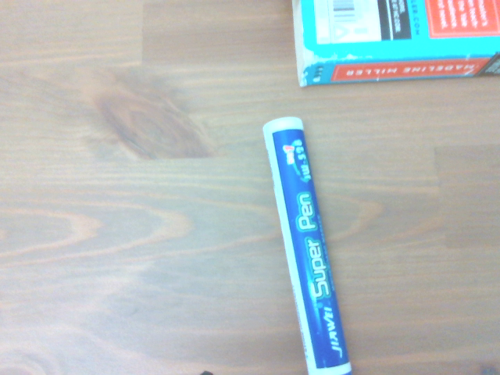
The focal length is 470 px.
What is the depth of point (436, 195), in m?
0.21
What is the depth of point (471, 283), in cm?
19.9
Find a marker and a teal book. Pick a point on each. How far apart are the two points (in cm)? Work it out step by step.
Marker: at (306, 251), depth ≈ 18.8 cm
Teal book: at (391, 40), depth ≈ 19.3 cm
Gap across the image ≈ 9.2 cm
Depth gap = 19.3 − 18.8 = 0.5 cm
Total distance = √(gap across the image² + depth gap²) = √(9.2² + 0.5²) = 9.2 cm
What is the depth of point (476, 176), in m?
0.21
